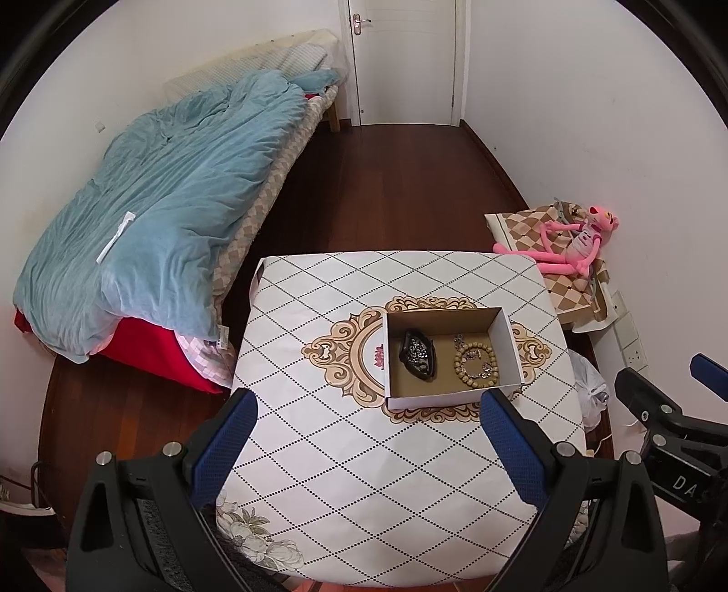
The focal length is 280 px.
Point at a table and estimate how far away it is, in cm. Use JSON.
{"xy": [346, 501], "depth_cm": 30.8}
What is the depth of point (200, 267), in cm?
45.9
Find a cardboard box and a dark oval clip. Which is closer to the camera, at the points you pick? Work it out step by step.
Cardboard box: pixel (448, 401), depth ≈ 34.6 cm
Dark oval clip: pixel (417, 355), depth ≈ 40.6 cm
Comparison: 34.6 < 40.6
Closer: cardboard box
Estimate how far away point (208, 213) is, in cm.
49.8
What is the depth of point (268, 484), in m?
0.322
